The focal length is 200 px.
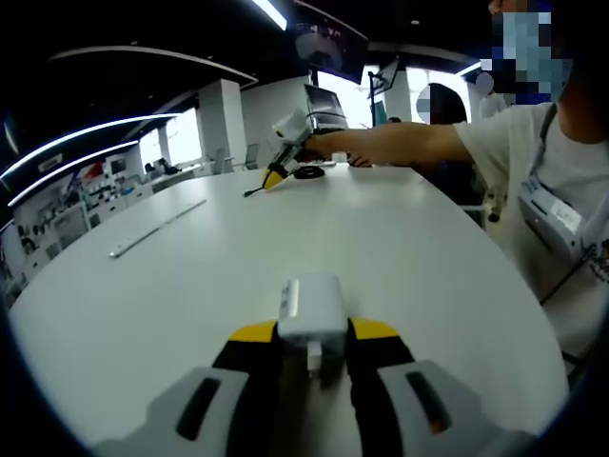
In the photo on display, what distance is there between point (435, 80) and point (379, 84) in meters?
3.541

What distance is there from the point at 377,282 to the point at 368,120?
4689mm

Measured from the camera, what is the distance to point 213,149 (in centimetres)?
384.8

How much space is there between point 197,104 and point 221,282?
6383 millimetres

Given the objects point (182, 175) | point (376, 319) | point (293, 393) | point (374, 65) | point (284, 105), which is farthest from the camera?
point (284, 105)

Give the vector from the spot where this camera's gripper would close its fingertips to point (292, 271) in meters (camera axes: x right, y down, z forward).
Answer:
(-0.012, -0.009, 0.061)

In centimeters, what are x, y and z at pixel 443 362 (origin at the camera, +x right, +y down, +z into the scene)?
(8.2, 8.1, 7.9)

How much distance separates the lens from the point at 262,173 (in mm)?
745

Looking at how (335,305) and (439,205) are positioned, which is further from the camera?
(439,205)

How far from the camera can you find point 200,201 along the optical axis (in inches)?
18.82

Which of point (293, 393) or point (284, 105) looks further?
point (284, 105)

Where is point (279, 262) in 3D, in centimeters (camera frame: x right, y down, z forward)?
(-2.9, 3.5, 20.1)

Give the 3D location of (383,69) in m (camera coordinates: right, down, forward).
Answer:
(0.660, -1.372, 1.249)

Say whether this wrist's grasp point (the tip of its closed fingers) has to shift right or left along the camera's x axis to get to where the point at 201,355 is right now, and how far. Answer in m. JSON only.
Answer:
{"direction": "left", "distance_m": 0.071}

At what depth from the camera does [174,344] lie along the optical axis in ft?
0.353

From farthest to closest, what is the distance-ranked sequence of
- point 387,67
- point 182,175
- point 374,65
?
point 374,65 → point 182,175 → point 387,67

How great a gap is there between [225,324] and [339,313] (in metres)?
0.092

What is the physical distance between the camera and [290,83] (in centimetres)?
402.7

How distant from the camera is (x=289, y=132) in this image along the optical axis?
41.7 cm

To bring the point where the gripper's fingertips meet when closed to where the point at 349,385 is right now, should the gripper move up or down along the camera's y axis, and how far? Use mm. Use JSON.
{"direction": "down", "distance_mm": 36}

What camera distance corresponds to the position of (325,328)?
0.273ft

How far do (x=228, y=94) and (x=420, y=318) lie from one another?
16.058ft

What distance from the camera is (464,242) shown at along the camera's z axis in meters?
0.185

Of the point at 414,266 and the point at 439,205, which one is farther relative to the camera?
the point at 439,205

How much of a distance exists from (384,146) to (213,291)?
450mm

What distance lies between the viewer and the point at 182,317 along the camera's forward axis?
134 mm

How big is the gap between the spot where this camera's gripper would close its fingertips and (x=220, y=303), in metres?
0.079
